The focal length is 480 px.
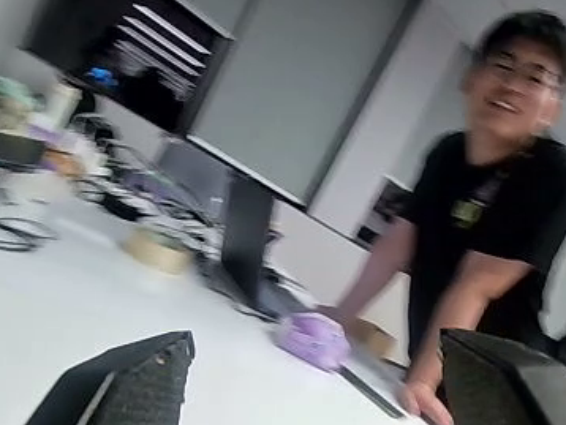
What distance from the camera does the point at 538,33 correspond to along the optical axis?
0.962m

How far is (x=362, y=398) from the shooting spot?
0.773 m

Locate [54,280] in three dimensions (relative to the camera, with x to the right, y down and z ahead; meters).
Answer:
(-0.278, 0.084, 0.591)

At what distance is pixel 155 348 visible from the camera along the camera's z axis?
0.085 m

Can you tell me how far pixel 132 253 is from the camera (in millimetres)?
878

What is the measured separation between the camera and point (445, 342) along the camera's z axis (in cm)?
9.4

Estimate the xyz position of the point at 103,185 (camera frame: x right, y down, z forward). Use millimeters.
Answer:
(-472, -64, 1327)

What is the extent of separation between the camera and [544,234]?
0.932m

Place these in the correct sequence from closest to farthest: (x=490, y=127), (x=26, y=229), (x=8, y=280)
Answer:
1. (x=8, y=280)
2. (x=26, y=229)
3. (x=490, y=127)

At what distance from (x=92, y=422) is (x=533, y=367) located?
0.064 m

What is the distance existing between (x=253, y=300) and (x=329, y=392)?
0.303 m

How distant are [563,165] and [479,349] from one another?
40.74 inches

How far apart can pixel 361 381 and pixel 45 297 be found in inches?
22.02

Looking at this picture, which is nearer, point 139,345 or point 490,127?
point 139,345

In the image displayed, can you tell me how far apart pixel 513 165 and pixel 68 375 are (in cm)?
106.9

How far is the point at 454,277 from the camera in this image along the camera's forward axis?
104.4cm

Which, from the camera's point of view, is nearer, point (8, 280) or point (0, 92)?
point (8, 280)

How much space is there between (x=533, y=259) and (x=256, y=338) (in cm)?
56.7

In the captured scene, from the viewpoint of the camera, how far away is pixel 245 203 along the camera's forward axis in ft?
3.537

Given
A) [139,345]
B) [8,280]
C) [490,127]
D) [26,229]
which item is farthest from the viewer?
[490,127]

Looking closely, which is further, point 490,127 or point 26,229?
point 490,127

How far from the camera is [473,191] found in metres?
1.042

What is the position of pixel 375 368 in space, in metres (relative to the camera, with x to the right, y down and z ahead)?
(0.205, 0.342, 1.006)
